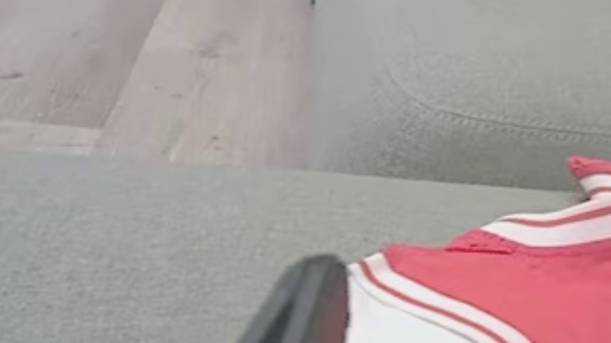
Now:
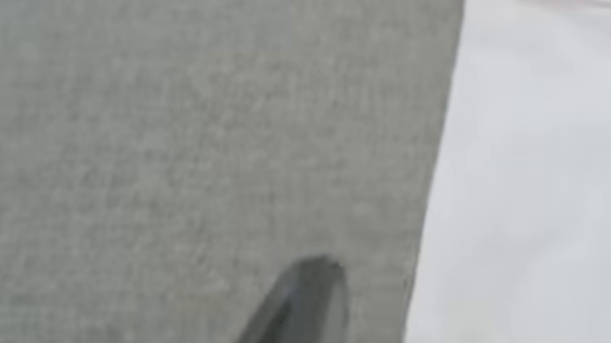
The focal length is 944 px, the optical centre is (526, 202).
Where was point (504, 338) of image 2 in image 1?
out of view
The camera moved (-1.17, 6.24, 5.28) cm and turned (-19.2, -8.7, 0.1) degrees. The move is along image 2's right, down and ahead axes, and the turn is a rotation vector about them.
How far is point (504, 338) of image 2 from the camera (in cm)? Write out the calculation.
Match in image 1: out of view, so can't triangulate
Depth by eye ≈ 15.1 cm
